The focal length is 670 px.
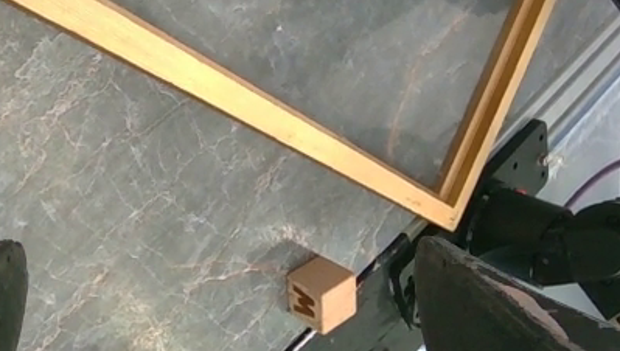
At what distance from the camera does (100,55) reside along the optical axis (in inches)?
10.77

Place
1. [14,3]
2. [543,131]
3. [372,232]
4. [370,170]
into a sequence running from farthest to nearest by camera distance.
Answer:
[543,131] > [372,232] > [370,170] > [14,3]

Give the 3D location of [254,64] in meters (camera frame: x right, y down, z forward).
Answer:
(-0.029, -0.056, 0.339)

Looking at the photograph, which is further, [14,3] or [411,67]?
[411,67]

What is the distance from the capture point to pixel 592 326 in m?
0.099

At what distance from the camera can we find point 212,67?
0.312 meters

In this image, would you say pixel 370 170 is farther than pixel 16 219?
Yes

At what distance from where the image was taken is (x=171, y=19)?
29.5 centimetres

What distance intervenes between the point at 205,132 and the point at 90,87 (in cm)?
7.0

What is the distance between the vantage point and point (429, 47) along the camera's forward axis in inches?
17.50

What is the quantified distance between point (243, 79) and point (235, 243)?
3.59 inches

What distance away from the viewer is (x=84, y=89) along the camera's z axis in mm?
273

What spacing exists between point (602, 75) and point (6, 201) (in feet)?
1.844

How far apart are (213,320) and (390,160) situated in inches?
6.27

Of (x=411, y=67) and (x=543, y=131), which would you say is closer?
(x=411, y=67)

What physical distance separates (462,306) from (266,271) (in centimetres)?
27.8

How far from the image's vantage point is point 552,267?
47.7 cm

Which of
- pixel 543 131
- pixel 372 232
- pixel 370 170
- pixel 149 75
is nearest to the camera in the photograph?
pixel 149 75

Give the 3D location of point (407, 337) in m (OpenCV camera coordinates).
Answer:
(0.074, 0.125, 0.533)

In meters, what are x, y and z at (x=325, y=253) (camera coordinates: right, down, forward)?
(0.008, 0.049, 0.429)

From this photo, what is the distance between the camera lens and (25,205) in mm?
269

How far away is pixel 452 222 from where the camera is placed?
507 millimetres

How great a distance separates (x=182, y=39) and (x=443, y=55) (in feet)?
0.706
